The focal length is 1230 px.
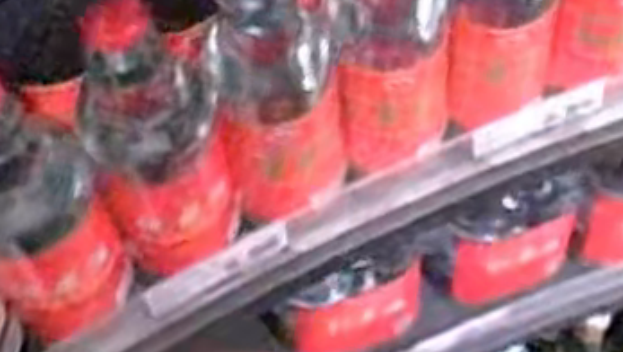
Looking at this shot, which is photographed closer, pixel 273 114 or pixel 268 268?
pixel 273 114

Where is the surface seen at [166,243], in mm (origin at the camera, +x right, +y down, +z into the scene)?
(-80, 37, 699)

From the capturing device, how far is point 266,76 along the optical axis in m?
0.65

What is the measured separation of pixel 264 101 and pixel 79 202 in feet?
0.35

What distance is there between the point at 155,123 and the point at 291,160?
0.308 feet

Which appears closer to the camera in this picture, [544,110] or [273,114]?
[273,114]

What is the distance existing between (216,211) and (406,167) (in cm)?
12.2

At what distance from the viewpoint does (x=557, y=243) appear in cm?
99.5

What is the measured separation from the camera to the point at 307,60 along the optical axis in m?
0.65

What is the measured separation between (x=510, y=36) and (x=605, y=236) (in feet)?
1.16

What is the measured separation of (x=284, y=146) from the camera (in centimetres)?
69.2

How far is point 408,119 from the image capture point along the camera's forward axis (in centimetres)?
71.8

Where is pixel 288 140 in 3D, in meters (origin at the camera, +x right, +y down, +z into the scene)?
(-0.013, -0.020, 0.690)

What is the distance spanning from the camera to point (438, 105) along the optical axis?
723mm

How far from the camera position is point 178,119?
647 mm

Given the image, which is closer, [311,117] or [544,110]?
[311,117]

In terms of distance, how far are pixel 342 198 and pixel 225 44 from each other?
154mm

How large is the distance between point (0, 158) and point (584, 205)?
53.0cm

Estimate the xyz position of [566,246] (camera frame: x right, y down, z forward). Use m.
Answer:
(0.210, 0.059, 1.005)

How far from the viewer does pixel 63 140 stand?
61.7cm

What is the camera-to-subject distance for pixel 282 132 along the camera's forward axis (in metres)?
0.68
